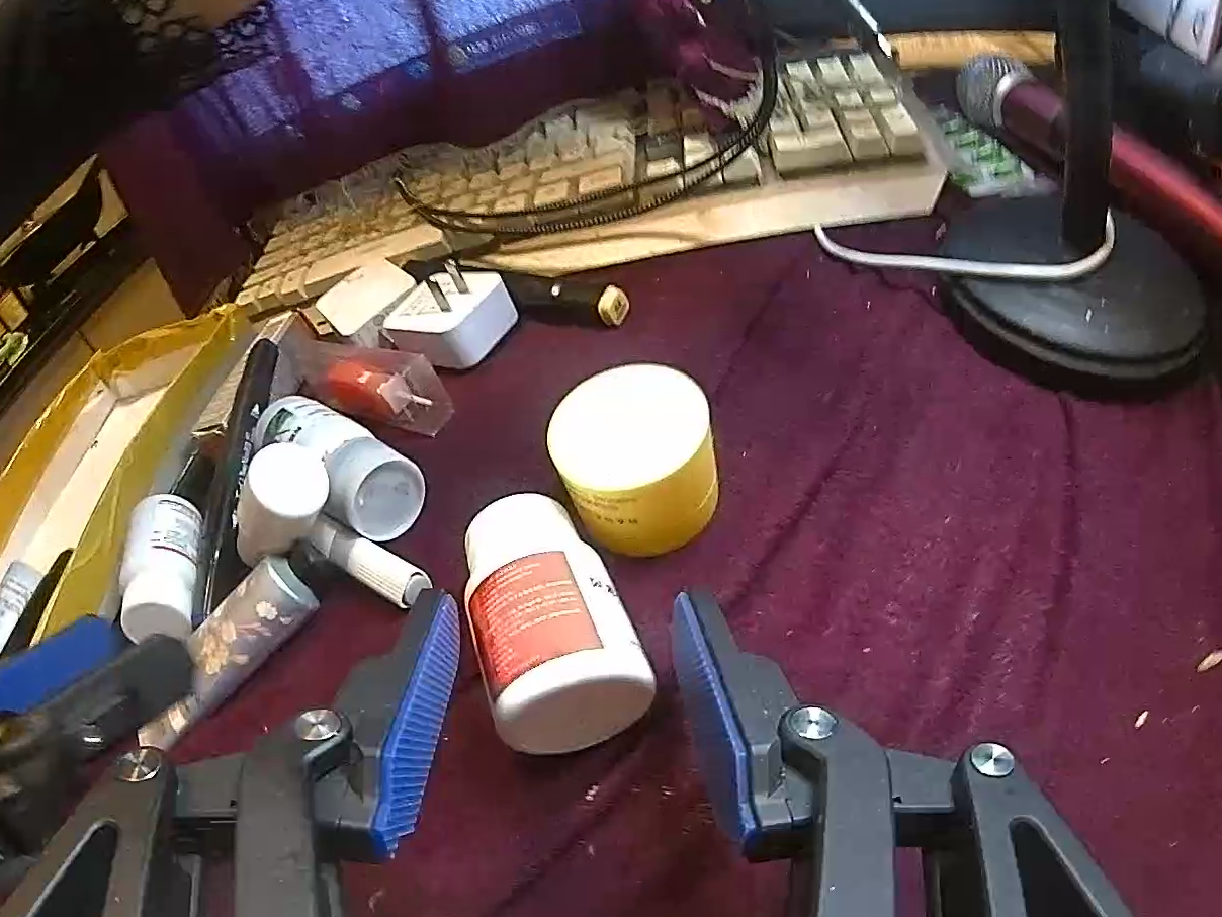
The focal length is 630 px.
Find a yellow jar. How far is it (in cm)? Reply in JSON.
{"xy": [634, 457], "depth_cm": 14.0}
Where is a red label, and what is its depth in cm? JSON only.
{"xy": [553, 624], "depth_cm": 11.6}
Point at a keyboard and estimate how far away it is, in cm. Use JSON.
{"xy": [594, 164], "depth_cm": 29.3}
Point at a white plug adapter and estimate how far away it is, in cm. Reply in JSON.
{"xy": [452, 316], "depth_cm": 23.9}
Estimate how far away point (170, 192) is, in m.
0.355
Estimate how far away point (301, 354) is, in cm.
26.5
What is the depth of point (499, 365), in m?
0.245
